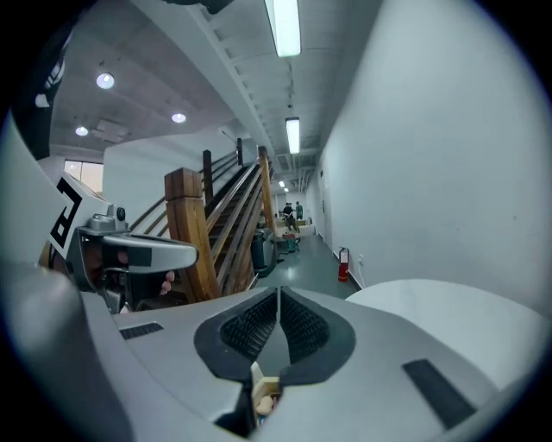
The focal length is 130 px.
Out of pixel (266,256) and pixel (394,212), closest to the camera is pixel (394,212).
Seen from the camera, of pixel (258,137) and pixel (252,182) the further one is pixel (258,137).
From where the picture was taken, pixel (292,179) is about four hundred seventy-nine centimetres away.
By my estimate, pixel (247,146) is four hundred fifty-seven centimetres from the camera.
The depth of pixel (374,150) is eighty-four centimetres.
distance from pixel (266,256) to pixel (258,137) is roughly two hundred twenty-two centimetres
